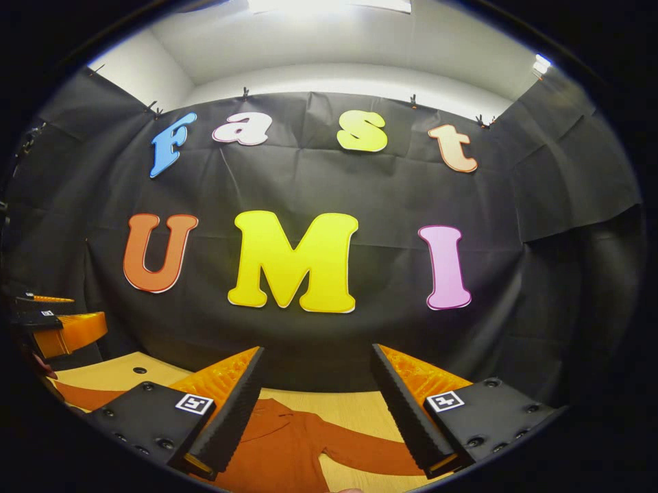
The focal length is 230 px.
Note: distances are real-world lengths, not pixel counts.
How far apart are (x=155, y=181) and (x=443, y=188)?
1093 millimetres

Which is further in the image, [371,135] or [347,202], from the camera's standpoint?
[371,135]

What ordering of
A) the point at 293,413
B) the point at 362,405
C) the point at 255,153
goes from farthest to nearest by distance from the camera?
the point at 255,153, the point at 362,405, the point at 293,413

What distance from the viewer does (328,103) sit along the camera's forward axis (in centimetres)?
80.5

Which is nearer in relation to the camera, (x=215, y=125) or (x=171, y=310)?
(x=171, y=310)

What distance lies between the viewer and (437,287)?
60.2 centimetres

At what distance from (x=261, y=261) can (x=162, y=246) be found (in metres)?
0.37

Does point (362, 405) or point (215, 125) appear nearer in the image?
point (362, 405)

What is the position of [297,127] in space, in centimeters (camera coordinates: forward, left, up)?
(76.1, 12.2, 55.2)

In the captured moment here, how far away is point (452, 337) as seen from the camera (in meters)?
0.59

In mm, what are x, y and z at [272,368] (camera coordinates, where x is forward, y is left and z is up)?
(554, 167, -418)

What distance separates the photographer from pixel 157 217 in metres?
0.59

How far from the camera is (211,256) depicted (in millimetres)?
588

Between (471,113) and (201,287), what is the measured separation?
1696mm

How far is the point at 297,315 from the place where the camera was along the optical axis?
1.851 feet

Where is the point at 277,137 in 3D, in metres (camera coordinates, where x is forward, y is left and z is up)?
(0.738, 0.195, 0.485)

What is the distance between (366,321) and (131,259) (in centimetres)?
81.6

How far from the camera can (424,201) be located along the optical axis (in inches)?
27.57

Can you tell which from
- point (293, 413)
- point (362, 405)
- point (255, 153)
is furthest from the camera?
point (255, 153)

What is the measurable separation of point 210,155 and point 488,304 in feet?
3.93

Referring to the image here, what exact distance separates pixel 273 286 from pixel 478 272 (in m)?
0.66

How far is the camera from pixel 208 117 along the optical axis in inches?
27.71

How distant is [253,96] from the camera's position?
773mm
